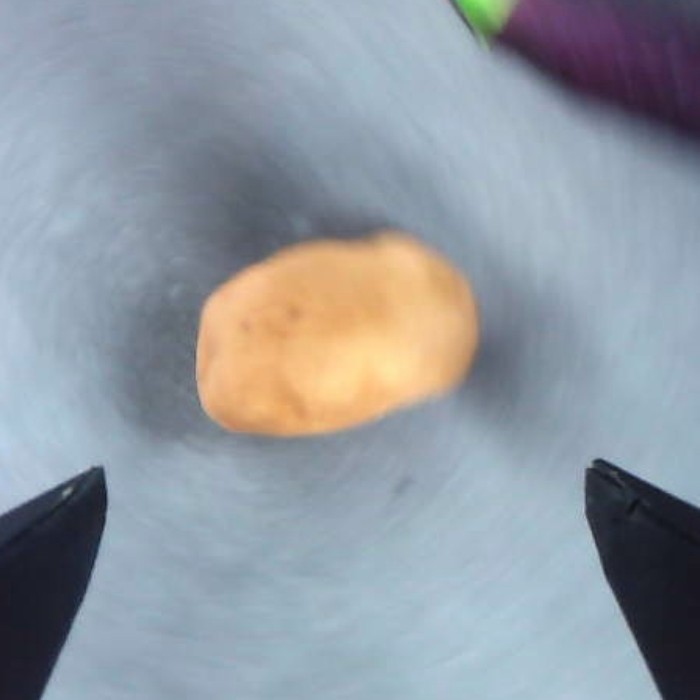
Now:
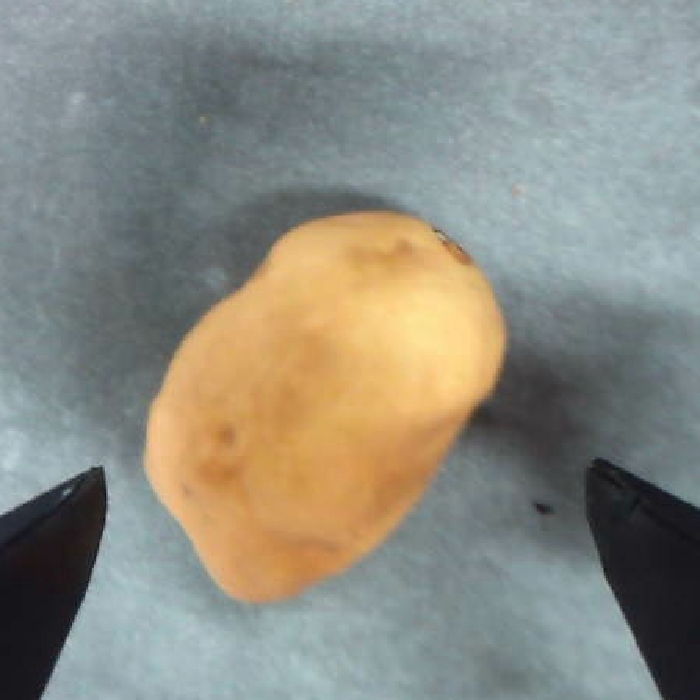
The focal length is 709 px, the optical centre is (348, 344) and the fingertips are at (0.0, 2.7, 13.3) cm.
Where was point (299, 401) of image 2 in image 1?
[354, 322]
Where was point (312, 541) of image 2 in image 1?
[297, 400]
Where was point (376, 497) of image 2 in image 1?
[355, 399]
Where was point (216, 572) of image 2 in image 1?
[220, 384]
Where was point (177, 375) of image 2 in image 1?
[288, 264]
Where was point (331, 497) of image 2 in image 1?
[330, 383]
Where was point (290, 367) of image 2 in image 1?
[361, 301]
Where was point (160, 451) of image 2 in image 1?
[246, 295]
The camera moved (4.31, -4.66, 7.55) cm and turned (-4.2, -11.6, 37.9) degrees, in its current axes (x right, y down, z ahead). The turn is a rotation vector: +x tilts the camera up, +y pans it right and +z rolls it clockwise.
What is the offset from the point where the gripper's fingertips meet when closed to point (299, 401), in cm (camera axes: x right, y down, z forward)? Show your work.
Same point in image 1: (354, 322)
Lens distortion: small
With the camera's turn undone = (354, 322) rotated by (4.2, 11.6, -37.9) degrees = (457, 227)
Parallax in y = 227 - 401 = -174 px
Pixels from centre = 227 - 344 = -117 px
Depth = (focal length · move down - pixels from centre · move ahead) / parallax = (709 · (-4.66) - (-117) · 7.55) / (-174) = (-3303.94 - (-883.35)) / (-174) = -2420.59 / (-174) = 13.9 cm
Right of the camera = (x - centre x) · depth / focal length = (299 - 348) · 13.9 / 709 = -1.0 cm
Down from the camera = (y - centre y) · depth / focal length = (401 - 344) · 13.9 / 709 = 1.1 cm
Offset = (right, down, depth) - fingertips = (-1.0, 1.1, 13.9) - (0.0, 2.7, 13.3) = (-1.0, -1.6, 0.6) cm
Would the fingertips close on that exact spot? maybe
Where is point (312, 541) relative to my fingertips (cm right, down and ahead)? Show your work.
Same point in image 1: (297, 400)
Lens distortion: small
With the camera's turn undone = (297, 400) rotated by (4.2, 11.6, -37.9) degrees = (460, 325)
Parallax in y = 325 - 541 = -216 px
Pixels from centre = 325 - 344 = -19 px
Depth = (focal length · move down - pixels from centre · move ahead) / parallax = (709 · (-4.66) - (-19) · 7.55) / (-216) = (-3303.94 - (-143.45)) / (-216) = -3160.49 / (-216) = 14.6 cm
Right of the camera = (x - centre x) · depth / focal length = (312 - 348) · 14.6 / 709 = -0.7 cm
Down from the camera = (y - centre y) · depth / focal length = (541 - 344) · 14.6 / 709 = 4.1 cm
Offset = (right, down, depth) - fingertips = (-0.7, 4.1, 14.6) - (0.0, 2.7, 13.3) = (-0.7, 1.4, 1.3) cm
Would the fingertips close on that exact spot? maybe
